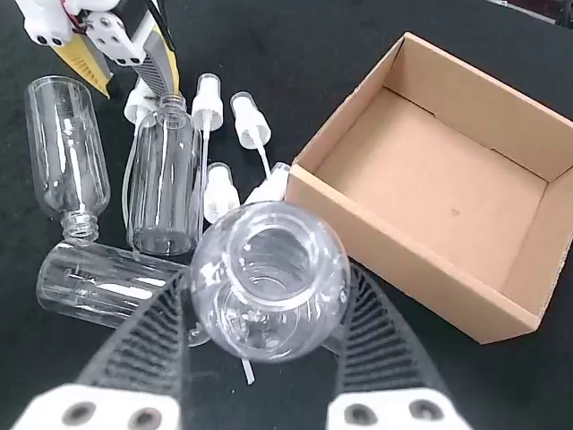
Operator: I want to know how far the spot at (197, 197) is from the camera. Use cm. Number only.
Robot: 25.6
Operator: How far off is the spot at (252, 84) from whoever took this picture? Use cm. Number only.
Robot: 31.0
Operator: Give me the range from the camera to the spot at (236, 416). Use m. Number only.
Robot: 0.225
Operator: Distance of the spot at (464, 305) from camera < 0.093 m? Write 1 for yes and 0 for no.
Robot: 0
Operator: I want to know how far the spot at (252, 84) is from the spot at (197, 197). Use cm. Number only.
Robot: 10.8
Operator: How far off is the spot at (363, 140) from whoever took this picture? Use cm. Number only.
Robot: 30.3
